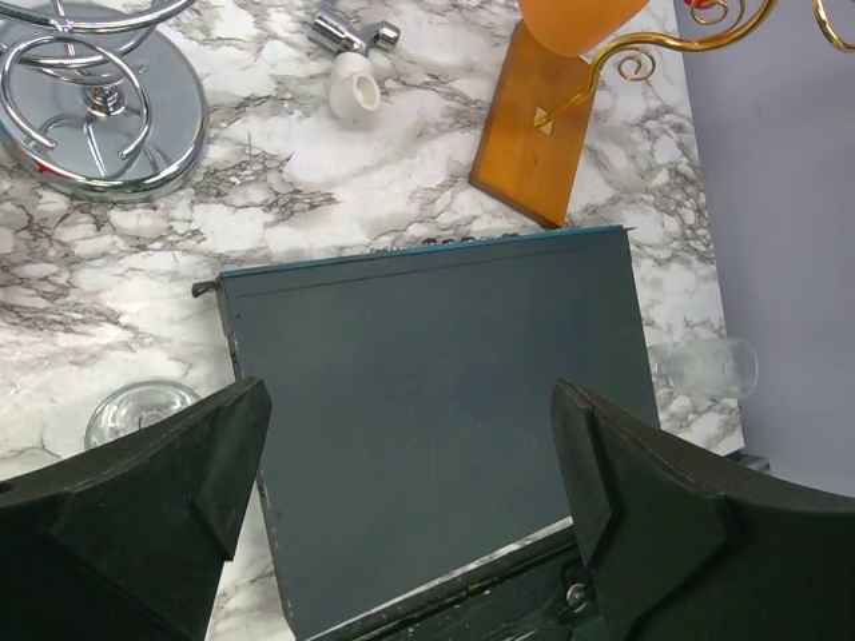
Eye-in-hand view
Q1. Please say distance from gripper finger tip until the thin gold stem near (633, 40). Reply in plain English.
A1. The gap is 44.1 centimeters.

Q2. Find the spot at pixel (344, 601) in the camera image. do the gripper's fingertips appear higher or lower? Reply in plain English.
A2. The gripper's fingertips are higher in the camera image.

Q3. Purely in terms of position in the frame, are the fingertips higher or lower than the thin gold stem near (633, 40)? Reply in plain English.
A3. In the frame, the fingertips appear lower than the thin gold stem near (633, 40).

